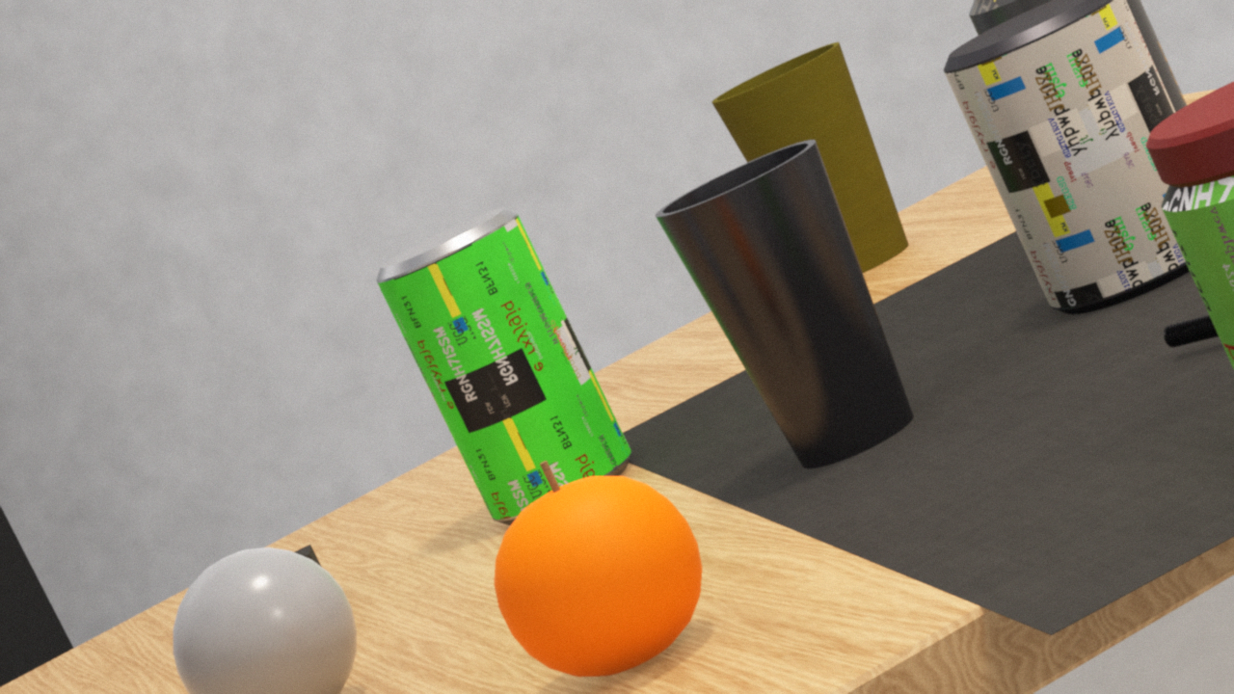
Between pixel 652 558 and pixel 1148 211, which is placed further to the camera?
pixel 1148 211

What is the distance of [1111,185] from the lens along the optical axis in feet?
3.686

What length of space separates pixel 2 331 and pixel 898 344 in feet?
8.848

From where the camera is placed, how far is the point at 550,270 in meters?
3.712

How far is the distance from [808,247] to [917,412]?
0.083 metres

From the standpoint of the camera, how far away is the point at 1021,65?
1119 millimetres

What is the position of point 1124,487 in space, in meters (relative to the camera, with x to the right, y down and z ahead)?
(0.151, 0.042, 0.889)

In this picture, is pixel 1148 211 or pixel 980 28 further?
pixel 980 28

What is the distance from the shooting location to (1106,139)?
1.121 metres

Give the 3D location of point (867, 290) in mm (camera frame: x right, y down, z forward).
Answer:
(92, -21, 1103)

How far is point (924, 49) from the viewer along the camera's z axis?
3.608 m

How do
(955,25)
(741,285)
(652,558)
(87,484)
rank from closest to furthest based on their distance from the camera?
(652,558) → (741,285) → (955,25) → (87,484)

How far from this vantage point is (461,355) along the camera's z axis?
124.2 cm

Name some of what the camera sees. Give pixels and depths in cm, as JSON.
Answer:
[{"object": "bolt", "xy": [1190, 332], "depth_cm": 100.2}, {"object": "cup", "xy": [792, 302], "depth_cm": 108.1}]

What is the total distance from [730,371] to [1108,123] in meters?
0.312

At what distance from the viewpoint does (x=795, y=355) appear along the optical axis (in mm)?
1087

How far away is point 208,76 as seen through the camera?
145.99 inches

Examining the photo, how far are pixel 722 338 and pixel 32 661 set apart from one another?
2.165 metres
